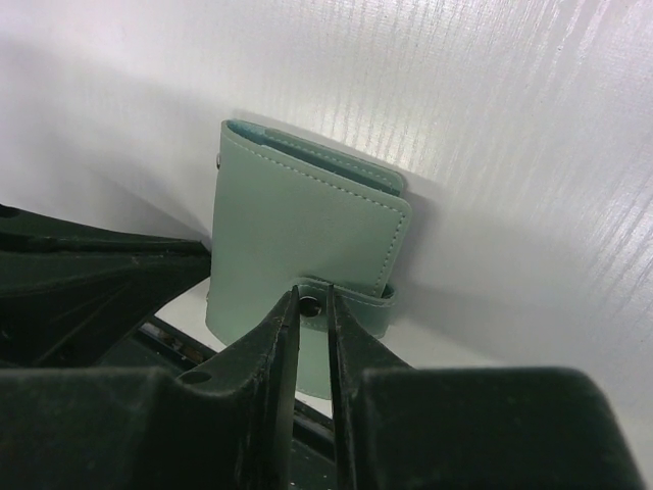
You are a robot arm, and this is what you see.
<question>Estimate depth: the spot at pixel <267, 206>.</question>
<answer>0.149m</answer>
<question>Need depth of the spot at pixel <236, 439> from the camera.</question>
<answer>0.052m</answer>
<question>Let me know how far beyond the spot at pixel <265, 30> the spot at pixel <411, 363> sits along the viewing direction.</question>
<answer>0.028m</answer>
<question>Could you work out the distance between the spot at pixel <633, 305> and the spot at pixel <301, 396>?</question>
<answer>0.150m</answer>
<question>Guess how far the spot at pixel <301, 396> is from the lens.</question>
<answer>0.208m</answer>
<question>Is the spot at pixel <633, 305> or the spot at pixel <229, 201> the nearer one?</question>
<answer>the spot at pixel <633, 305></answer>
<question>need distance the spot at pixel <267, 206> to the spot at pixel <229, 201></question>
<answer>0.019m</answer>
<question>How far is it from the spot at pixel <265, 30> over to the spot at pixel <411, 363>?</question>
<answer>0.140m</answer>
